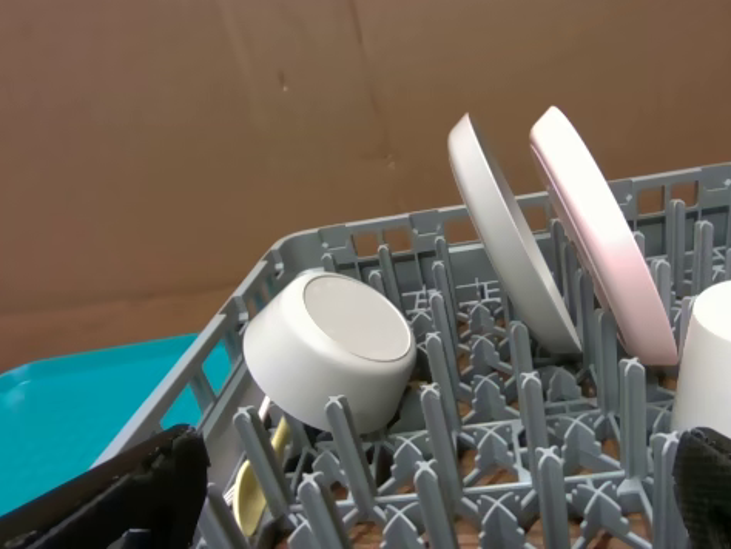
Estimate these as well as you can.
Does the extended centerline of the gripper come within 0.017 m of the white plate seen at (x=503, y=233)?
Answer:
No
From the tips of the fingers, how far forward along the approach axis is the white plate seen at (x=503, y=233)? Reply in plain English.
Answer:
Moving straight along its axis, the tool tip reaches the level of the white plate seen at (x=503, y=233) after 0.187 m.
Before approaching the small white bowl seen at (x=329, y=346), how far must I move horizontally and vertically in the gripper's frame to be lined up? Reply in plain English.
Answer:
The alignment correction needed for the small white bowl seen at (x=329, y=346) in the gripper's frame is 0.066 m to the left and 0.092 m down.
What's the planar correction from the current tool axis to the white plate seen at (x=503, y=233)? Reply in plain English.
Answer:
To center the white plate seen at (x=503, y=233) on the tool axis, the gripper moves 0.034 m to the right and 0.025 m down.
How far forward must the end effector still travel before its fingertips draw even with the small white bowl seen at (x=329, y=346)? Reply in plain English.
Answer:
Counting only the direction the gripper points, the small white bowl seen at (x=329, y=346) is ahead of the jaw tips by 0.178 m.
